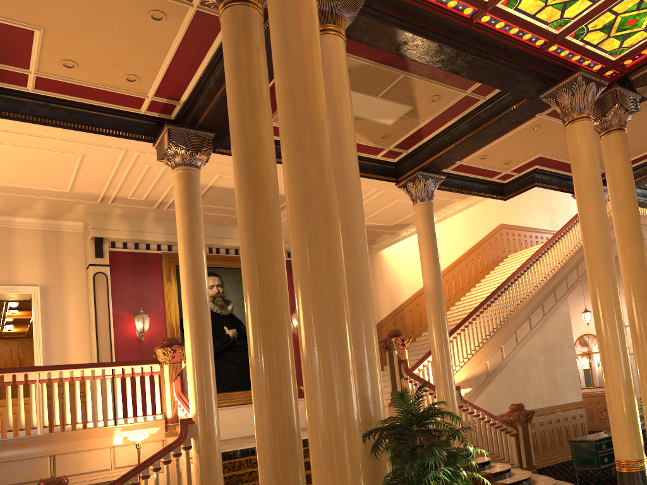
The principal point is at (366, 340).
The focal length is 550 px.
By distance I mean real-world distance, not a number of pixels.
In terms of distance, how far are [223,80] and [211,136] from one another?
3.50ft

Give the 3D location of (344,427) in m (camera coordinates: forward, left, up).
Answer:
(3.42, 0.13, -0.55)

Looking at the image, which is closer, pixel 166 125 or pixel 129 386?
pixel 166 125

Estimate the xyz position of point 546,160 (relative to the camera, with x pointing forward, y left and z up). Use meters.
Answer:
(10.66, -3.43, 3.49)

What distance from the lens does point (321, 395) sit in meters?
3.43

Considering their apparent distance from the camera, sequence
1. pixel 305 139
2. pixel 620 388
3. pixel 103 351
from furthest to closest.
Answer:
pixel 103 351 > pixel 620 388 > pixel 305 139

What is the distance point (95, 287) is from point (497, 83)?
329 inches

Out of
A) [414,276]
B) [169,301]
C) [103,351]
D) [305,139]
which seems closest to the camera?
[305,139]

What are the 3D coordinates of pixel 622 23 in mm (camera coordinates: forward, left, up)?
(6643, -3033, 3839)

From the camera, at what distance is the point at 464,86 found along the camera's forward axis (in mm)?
7674

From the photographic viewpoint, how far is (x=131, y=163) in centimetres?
894

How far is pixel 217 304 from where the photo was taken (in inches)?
489

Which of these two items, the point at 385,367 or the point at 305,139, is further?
the point at 385,367

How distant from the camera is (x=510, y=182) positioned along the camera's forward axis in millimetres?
11486

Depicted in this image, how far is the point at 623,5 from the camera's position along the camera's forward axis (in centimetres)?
632

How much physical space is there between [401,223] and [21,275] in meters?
8.36

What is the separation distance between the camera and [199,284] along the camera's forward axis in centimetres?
717

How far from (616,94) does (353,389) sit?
21.1 ft

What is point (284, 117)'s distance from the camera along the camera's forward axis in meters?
3.66

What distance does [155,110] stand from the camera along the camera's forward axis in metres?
7.34

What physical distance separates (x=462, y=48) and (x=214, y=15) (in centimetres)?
277

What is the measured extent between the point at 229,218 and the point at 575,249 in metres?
8.92

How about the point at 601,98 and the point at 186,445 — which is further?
the point at 601,98
